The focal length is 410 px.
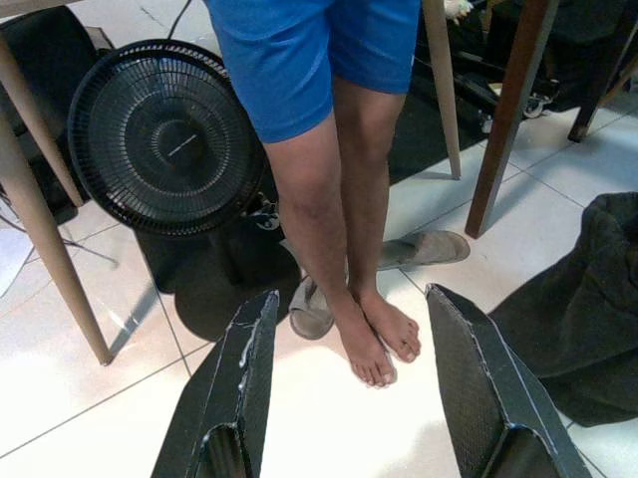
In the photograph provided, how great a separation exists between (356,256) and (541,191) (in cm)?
67.3

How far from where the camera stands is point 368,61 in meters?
0.565

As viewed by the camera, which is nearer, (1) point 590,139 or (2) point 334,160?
(2) point 334,160

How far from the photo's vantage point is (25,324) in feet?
3.189

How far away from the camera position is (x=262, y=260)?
1.020 m

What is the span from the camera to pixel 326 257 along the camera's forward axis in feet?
2.200

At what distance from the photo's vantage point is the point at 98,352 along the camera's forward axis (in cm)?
85.2

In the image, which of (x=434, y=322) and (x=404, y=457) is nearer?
(x=434, y=322)

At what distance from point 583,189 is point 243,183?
0.973m

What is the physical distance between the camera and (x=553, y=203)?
1119 millimetres

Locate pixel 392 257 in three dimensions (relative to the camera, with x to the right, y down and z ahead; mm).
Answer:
(166, 49, 989)

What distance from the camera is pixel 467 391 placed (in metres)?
0.084

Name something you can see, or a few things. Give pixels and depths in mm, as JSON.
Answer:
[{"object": "black floor fan", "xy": [163, 134], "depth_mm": 657}]

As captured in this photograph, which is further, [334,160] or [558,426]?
[334,160]

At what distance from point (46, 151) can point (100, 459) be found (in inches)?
30.71

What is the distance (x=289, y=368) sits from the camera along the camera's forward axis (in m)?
0.846

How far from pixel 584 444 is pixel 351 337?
0.443 meters

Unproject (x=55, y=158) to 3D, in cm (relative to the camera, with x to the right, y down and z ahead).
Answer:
(-72.9, -21.3, 109.7)
